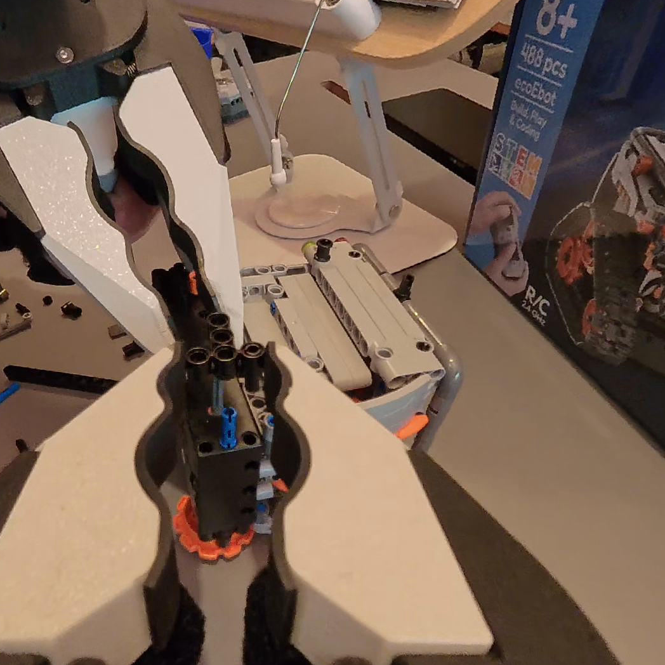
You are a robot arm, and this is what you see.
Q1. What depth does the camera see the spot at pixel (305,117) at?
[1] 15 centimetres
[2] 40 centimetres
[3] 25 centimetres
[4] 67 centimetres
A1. [4]

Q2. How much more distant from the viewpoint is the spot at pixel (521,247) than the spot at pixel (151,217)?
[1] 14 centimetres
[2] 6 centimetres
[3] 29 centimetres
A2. [1]

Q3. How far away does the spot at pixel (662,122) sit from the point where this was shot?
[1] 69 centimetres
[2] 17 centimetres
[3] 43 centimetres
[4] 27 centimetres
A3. [4]

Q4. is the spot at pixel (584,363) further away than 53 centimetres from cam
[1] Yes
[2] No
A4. [2]

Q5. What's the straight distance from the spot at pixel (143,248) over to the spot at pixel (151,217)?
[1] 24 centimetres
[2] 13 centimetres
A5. [1]

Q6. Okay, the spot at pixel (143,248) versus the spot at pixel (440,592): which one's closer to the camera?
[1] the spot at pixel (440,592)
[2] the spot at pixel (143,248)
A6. [1]

